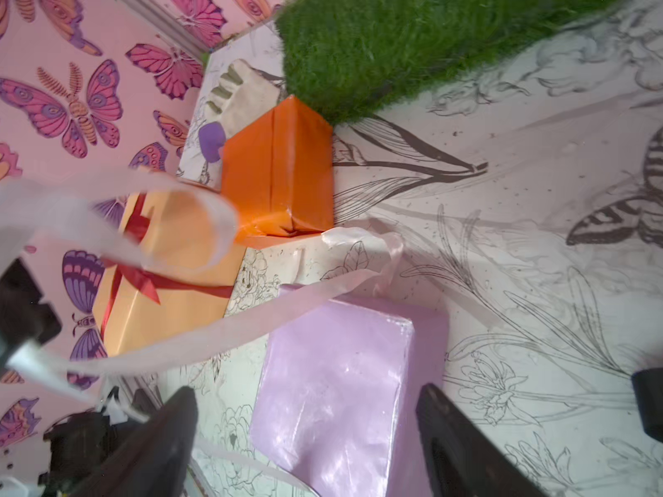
Q1. what is distance of the spot at pixel 579,95 to the camera
(A) 127mm
(B) 727mm
(C) 406mm
(D) 227mm
A1. (D)

Q2. what is distance of the spot at pixel 263,463 to the camera
(A) 467mm
(B) 329mm
A2. (B)

Q3. What's the distance from my viewpoint to the spot at pixel 335,229?
(A) 316mm
(B) 175mm
(C) 97mm
A3. (A)

Q4. Is the spot at pixel 349,78 nearer to the camera than the spot at pixel 64,98, or the other way round?
(A) the spot at pixel 349,78
(B) the spot at pixel 64,98
A4. (A)

Q5. Range to the spot at pixel 55,279?
(A) 255mm
(B) 561mm
A5. (B)

Q6. Estimate the camera's range to the spot at pixel 218,447.
(A) 377mm
(B) 739mm
A6. (A)

